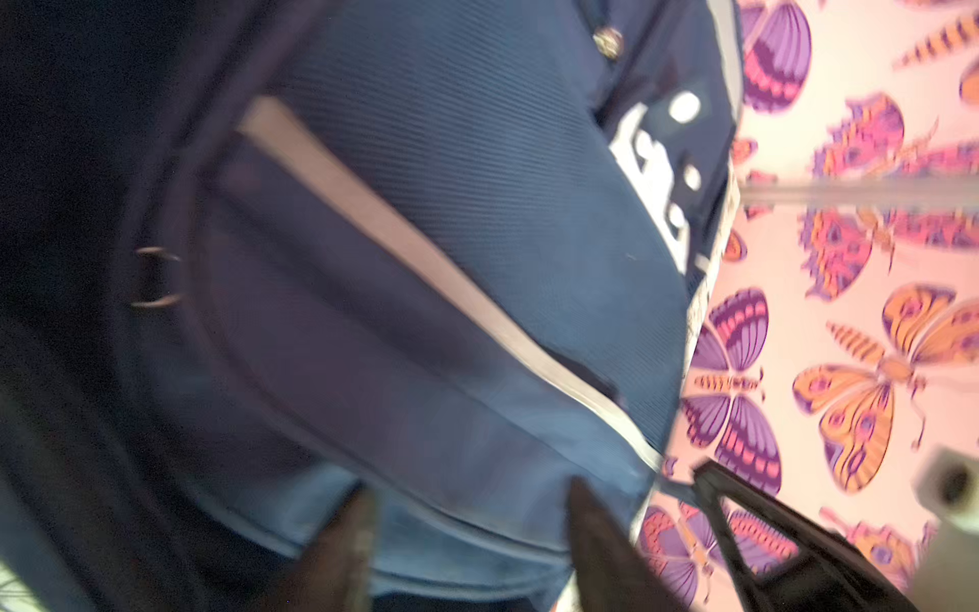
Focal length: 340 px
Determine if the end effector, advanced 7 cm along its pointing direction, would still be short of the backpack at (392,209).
no

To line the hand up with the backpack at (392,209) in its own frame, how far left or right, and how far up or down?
Move the gripper 2.2 cm to the left and 6.6 cm up.

